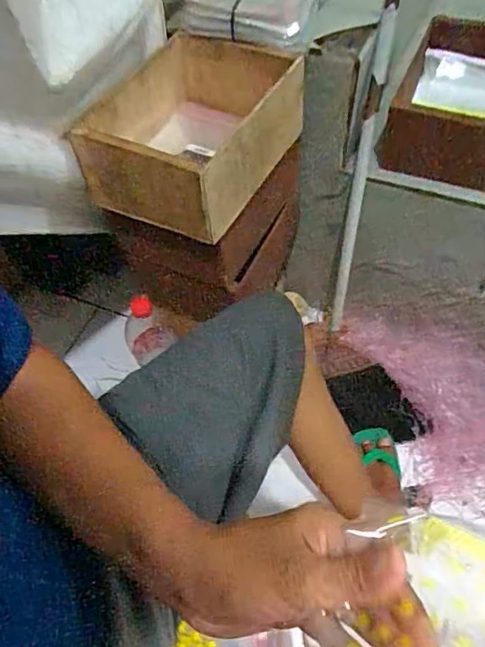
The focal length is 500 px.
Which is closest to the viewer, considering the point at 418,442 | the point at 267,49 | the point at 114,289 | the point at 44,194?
the point at 44,194

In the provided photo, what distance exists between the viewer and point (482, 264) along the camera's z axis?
0.882 metres

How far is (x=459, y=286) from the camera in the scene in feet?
3.029

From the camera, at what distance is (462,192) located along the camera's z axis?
790mm

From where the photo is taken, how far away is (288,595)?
0.817 feet

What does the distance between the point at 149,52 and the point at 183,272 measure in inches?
12.17

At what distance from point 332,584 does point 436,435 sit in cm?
75.5

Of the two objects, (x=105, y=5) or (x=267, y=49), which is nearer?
(x=105, y=5)

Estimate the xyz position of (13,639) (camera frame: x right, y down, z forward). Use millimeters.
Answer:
(-163, 224, 338)

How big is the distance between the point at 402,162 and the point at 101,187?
1.474ft

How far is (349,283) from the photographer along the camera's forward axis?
98.8cm

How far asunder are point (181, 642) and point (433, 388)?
26.72 inches

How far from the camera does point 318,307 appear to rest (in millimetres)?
1120

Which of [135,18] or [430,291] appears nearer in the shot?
[135,18]

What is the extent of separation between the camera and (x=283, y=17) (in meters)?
0.694

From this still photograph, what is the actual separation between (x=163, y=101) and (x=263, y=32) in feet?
0.534

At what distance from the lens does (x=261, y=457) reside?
0.709m

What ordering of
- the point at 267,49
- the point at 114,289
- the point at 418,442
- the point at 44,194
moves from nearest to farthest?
the point at 44,194 → the point at 267,49 → the point at 114,289 → the point at 418,442

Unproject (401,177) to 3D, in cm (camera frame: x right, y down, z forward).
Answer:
(24.9, -22.6, 80.5)

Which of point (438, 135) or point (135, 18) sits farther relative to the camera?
point (438, 135)

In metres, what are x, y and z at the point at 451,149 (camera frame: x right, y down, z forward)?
(0.308, -0.253, 0.758)

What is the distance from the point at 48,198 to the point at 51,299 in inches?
7.44

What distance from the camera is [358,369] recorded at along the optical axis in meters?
0.990
